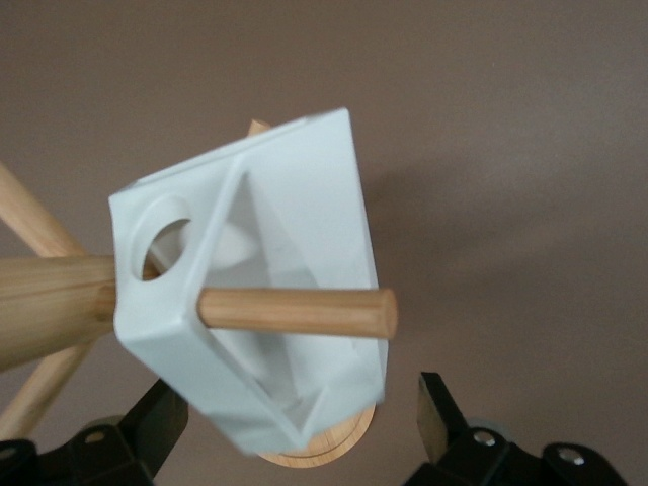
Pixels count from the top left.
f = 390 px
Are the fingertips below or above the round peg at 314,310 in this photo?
below
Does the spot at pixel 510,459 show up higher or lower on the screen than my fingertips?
lower
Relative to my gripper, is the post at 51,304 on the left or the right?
left
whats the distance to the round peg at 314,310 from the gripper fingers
~104 mm
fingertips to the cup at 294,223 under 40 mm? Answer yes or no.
no
